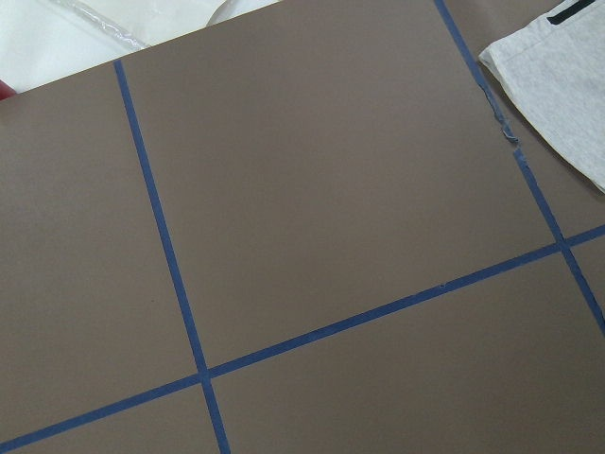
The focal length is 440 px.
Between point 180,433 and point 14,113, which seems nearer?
point 180,433

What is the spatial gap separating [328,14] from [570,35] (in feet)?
0.949

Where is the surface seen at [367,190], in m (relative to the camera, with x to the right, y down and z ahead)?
(0.072, -0.044, 0.493)

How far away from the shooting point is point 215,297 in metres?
0.478

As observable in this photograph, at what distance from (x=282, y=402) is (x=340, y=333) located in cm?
9.2

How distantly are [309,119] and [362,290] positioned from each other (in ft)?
0.683

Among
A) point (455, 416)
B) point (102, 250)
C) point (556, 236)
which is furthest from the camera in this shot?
point (102, 250)

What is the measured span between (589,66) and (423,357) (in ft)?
1.271

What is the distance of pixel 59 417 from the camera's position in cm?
46.0

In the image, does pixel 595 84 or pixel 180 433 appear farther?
pixel 595 84

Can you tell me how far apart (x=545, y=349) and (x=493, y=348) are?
0.168 ft

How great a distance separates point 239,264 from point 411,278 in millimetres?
186

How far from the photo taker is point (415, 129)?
1.658 feet

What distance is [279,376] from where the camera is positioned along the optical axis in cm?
45.4

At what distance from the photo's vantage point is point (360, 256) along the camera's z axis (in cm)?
47.6

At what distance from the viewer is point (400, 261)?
0.472 metres

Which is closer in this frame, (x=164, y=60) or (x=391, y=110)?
(x=391, y=110)

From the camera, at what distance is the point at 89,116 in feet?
1.768

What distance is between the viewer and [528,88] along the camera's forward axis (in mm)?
503

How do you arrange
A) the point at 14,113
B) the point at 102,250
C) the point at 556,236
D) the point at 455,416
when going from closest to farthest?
the point at 455,416
the point at 556,236
the point at 102,250
the point at 14,113

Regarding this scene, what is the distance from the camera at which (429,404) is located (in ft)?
1.437

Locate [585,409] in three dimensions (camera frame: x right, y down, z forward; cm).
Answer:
(27.6, 17.5, 42.7)

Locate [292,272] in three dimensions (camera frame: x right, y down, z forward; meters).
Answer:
(-0.011, 0.047, 0.478)
